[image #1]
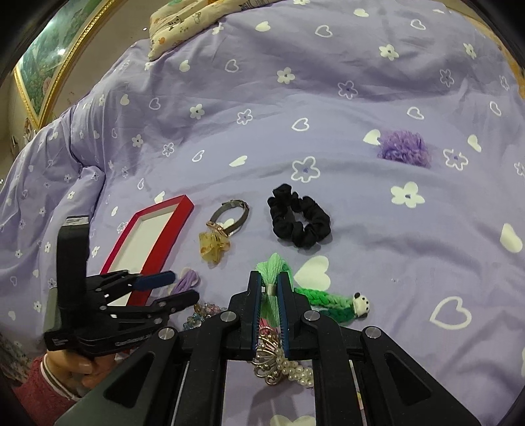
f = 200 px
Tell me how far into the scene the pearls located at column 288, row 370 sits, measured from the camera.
about 12.6 centimeters
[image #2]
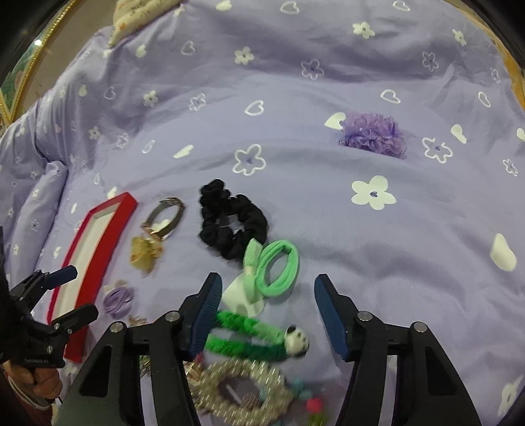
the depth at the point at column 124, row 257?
about 22.3 centimeters
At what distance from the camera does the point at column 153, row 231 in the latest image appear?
about 20.9 centimeters
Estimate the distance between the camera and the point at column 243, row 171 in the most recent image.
about 23.1 centimeters
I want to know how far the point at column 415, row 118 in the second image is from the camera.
about 21.6 centimeters
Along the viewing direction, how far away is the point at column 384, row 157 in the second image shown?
about 16.9 centimeters
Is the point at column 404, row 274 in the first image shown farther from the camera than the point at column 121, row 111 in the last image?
no
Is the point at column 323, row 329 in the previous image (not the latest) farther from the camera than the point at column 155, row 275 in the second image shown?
no
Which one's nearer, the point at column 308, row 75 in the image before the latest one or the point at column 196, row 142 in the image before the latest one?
the point at column 308, row 75 in the image before the latest one
